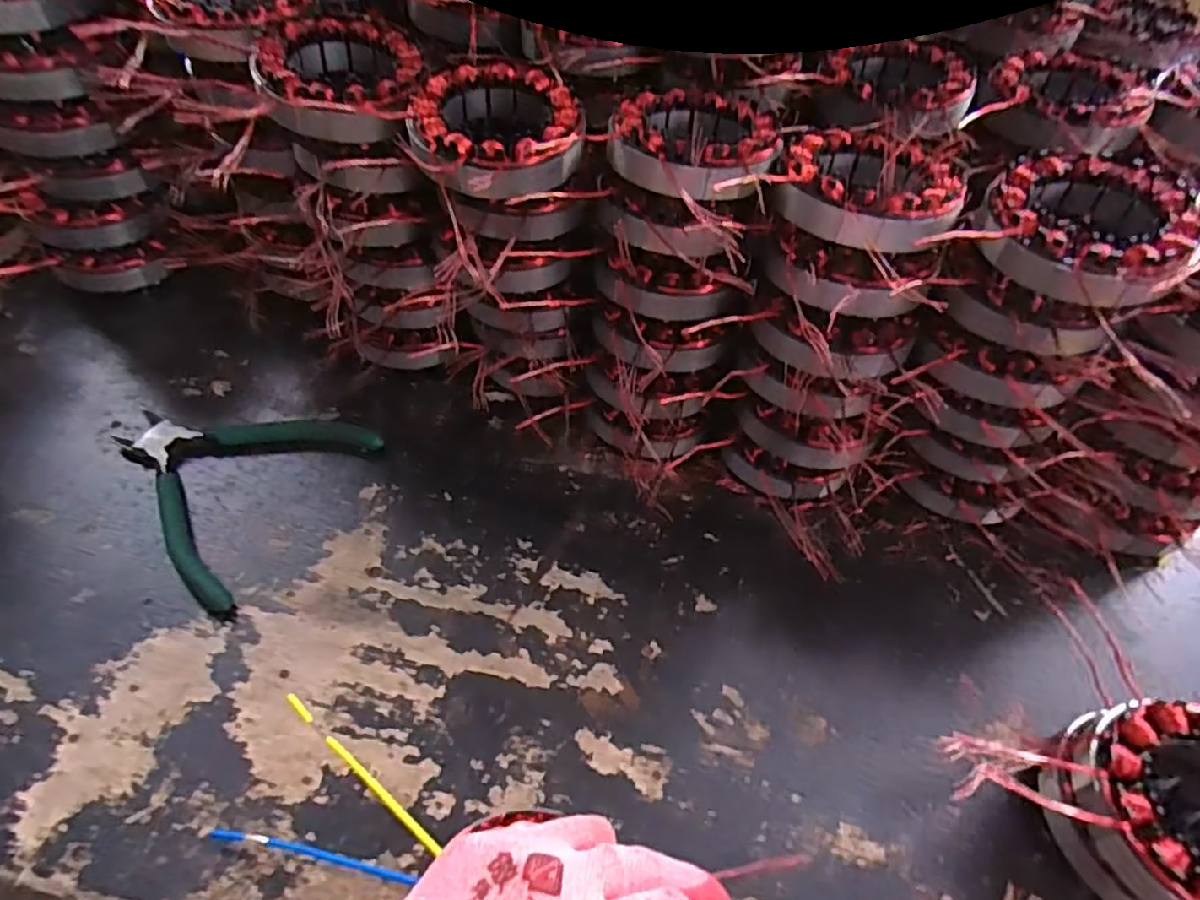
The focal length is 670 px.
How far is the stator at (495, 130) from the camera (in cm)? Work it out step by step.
Edges: (405, 126), (585, 126)
True size ≈ 9.2 cm
Apparent size = 585 - 405 = 180 px
Distance from the camera = focal length · true size / apparent size = 670 · 9.2 / 180 = 34.2 cm
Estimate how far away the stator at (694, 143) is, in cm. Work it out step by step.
Edges: (607, 136), (778, 153)
True size ≈ 8.8 cm
Apparent size = √((778 - 607)² + (153 - 136)²) = 172 px
Distance from the camera = focal length · true size / apparent size = 670 · 8.8 / 172 = 34.3 cm
